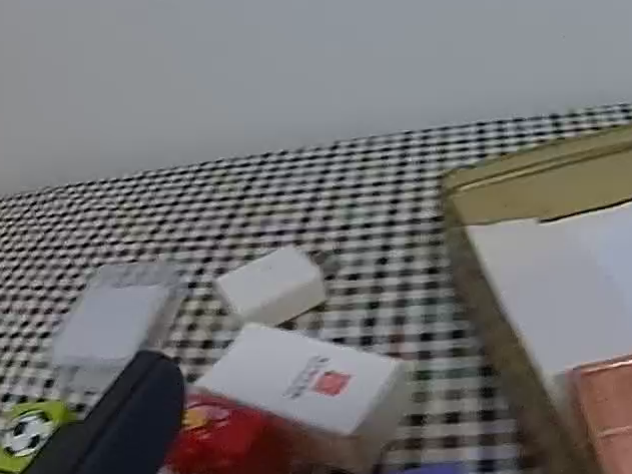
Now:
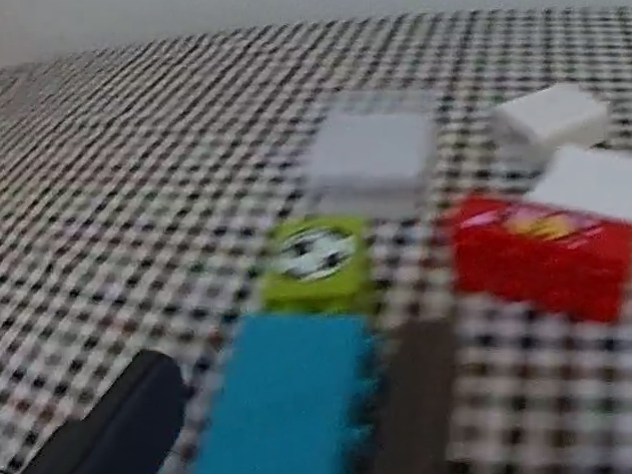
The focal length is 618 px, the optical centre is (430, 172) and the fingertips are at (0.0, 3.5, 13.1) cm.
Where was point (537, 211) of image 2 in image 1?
[188, 402]
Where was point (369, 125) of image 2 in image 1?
[115, 300]
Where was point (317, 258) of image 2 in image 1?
[26, 438]
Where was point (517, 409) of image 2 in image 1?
out of view
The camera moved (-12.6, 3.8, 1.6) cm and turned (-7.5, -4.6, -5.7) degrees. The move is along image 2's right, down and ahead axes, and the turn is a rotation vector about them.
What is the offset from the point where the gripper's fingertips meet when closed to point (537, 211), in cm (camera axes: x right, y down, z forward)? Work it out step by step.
In image 1: (188, 402)
Lens distortion: too large to triangulate
Depth ≈ 22.5 cm
Right of the camera = (x - centre x) * depth / focal length = (537 - 430) * 22.5 / 618 = 3.9 cm
Down from the camera = (y - centre y) * depth / focal length = (211 - 172) * 22.5 / 618 = 1.4 cm
From the fingertips = (right, down, depth) - fingertips = (3.9, 1.4, 22.5) - (0.0, 3.5, 13.1) = (3.9, -2.1, 9.4) cm
If I closed now, would that point be between the fingertips? no
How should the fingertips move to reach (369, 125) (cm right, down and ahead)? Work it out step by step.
In image 1: (115, 300)
Lens distortion: too large to triangulate
Depth ≈ 30.8 cm
Right of the camera = (x - centre x) * depth / focal length = (369 - 430) * 30.8 / 618 = -3.0 cm
Down from the camera = (y - centre y) * depth / focal length = (125 - 172) * 30.8 / 618 = -2.3 cm
From the fingertips = (right, down, depth) - fingertips = (-3.0, -2.3, 30.8) - (0.0, 3.5, 13.1) = (-3.0, -5.8, 17.7) cm
If I closed now, would that point be between the fingertips? no
